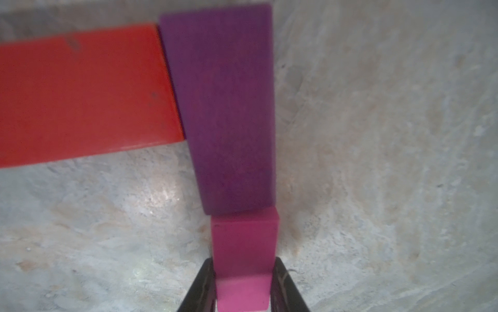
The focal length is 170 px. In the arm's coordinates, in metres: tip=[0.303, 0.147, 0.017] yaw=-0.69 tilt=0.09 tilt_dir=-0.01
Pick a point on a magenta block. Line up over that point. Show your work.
Magenta block: pixel (244, 243)
Spot straight below the gripper: (243, 263)
Offset right in the picture ≈ 0.000 m
Offset up in the picture ≈ 0.026 m
Picture right, in the arm's axes = (cos(yaw), sin(yaw)) = (cos(-0.69), sin(-0.69)) = (0.771, -0.637)
Picture up, in the arm's axes = (-sin(yaw), cos(yaw)) = (0.637, 0.771)
Move = offset right * picture right + offset up * picture up = 0.000 * (0.771, -0.637) + 0.026 * (0.637, 0.771) = (0.017, 0.020) m
New position = tip + move = (0.303, 0.147) + (0.017, 0.020) = (0.320, 0.167) m
Distance to move = sqrt(0.017^2 + 0.020^2) = 0.026 m
Lined up before moving (within 0.02 m)? 0.026 >= 0.02, so no
